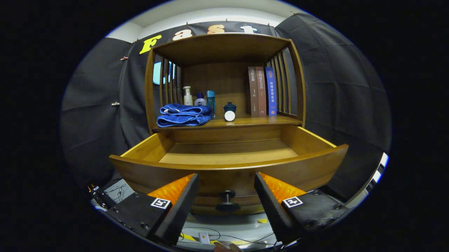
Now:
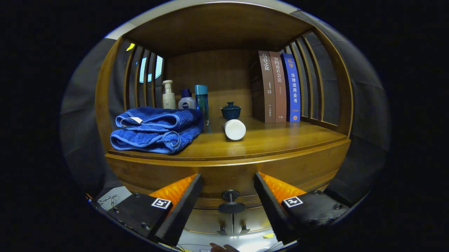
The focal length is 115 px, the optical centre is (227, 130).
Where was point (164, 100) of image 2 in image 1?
[185, 100]
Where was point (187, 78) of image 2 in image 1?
[199, 84]
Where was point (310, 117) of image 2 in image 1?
[283, 111]
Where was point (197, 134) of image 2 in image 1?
[209, 119]
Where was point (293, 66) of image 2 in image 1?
[272, 76]
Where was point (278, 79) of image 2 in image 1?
[260, 87]
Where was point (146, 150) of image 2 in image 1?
[183, 124]
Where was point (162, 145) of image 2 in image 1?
[194, 121]
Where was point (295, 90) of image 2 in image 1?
[272, 93]
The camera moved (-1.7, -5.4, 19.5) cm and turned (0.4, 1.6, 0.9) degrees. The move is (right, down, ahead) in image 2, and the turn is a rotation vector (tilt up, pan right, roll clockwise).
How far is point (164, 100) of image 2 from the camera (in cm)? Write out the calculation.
Same point in image 1: (185, 100)
Lens distortion: too large to triangulate
Depth by eye ≈ 32.7 cm
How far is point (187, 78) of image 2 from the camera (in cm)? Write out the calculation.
Same point in image 1: (199, 84)
Lens distortion: too large to triangulate
Depth by eye ≈ 43.3 cm
